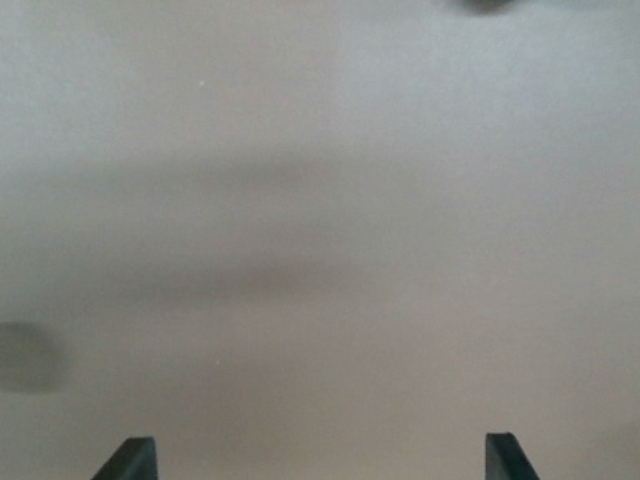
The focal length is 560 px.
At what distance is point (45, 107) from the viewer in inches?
21.26

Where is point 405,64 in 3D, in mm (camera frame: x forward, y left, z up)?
(493, -77, 157)

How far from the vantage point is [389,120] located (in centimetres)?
50.9

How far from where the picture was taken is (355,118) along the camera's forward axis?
1.682 ft

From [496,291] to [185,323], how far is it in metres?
0.315

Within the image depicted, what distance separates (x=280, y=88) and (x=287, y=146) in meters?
0.053

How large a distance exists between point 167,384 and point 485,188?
0.382 meters

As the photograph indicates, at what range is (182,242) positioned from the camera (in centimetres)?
55.9

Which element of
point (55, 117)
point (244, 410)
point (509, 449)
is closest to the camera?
point (509, 449)

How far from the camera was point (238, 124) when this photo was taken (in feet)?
1.722

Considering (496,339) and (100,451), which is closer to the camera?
(496,339)

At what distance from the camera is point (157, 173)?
0.545m

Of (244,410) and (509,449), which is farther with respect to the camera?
(244,410)

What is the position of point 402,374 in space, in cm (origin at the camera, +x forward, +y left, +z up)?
(56.9, -8.5, -13.8)

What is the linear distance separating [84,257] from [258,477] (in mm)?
299

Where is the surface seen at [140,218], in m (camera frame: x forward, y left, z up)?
(0.558, 0.174, 0.021)

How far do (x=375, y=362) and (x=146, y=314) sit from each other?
0.239 meters

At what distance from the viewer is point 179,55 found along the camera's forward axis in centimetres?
51.4

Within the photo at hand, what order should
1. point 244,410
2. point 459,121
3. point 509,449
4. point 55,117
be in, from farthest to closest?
point 244,410, point 55,117, point 459,121, point 509,449

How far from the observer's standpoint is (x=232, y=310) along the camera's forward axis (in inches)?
22.51

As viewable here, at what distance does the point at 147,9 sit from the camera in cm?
50.7

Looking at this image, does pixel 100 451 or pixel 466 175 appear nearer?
pixel 466 175

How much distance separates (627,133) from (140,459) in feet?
1.630
